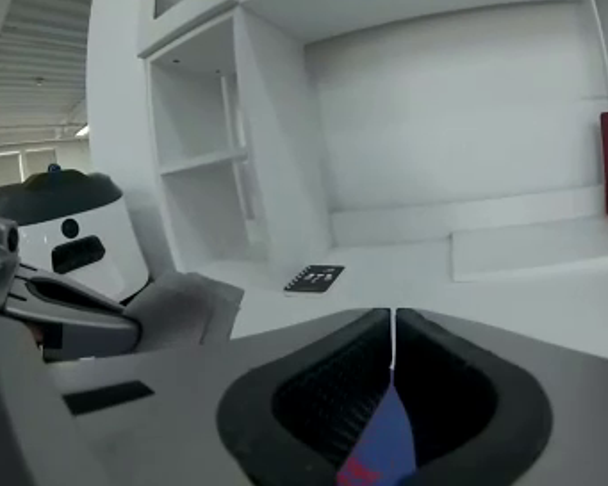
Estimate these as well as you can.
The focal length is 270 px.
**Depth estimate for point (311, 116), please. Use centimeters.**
59.6 centimeters.

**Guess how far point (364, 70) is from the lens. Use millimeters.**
525 millimeters.

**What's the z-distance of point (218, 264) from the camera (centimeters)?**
71.3 centimeters.

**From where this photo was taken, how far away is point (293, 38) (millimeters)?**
508 millimeters.

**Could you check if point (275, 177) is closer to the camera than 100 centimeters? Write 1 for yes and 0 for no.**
1

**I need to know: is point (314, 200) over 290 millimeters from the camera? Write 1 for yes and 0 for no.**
1

